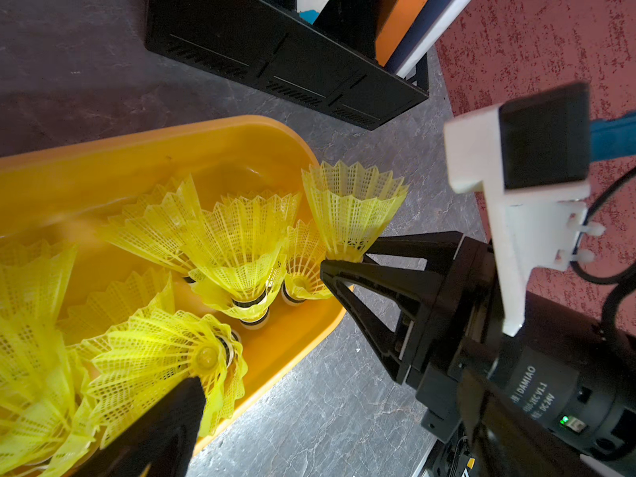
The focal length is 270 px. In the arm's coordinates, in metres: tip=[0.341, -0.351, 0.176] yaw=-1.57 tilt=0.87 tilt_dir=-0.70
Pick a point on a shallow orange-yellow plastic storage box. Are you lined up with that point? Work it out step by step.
Shallow orange-yellow plastic storage box: at (47, 194)
Where the gripper would land if it went straight down: (236, 339)
Offset right in the picture ≈ -0.099 m
Offset up in the picture ≈ 0.079 m
Picture right, in the arm's axes = (cos(yaw), sin(yaw)) = (cos(-1.57), sin(-1.57)) = (0.001, -1.000)
Picture up, in the arm's axes = (-sin(yaw), cos(yaw)) = (1.000, 0.001)
Move = offset right × picture right + offset up × picture up = -0.099 × (0.001, -1.000) + 0.079 × (1.000, 0.001) = (0.079, 0.099) m
Target = tip + move = (0.341, -0.351) + (0.079, 0.099) = (0.420, -0.252) m
Length of the move = √(0.079² + 0.099²) = 0.127 m
Lined up (within 0.02 m)? 0.127 ≥ 0.02, so no
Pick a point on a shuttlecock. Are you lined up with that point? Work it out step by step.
Shuttlecock: at (355, 197)
Where the gripper would land if it went straight down: (236, 339)
Offset right in the picture ≈ 0.037 m
Offset up in the picture ≈ 0.079 m
Picture right, in the arm's axes = (cos(yaw), sin(yaw)) = (cos(-1.57), sin(-1.57)) = (0.001, -1.000)
Picture up, in the arm's axes = (-sin(yaw), cos(yaw)) = (1.000, 0.001)
Move = offset right × picture right + offset up × picture up = 0.037 × (0.001, -1.000) + 0.079 × (1.000, 0.001) = (0.079, -0.037) m
Target = tip + move = (0.341, -0.351) + (0.079, -0.037) = (0.420, -0.388) m
Length of the move = √(0.079² + (-0.037)²) = 0.087 m
Lined up (within 0.02 m)? 0.087 ≥ 0.02, so no
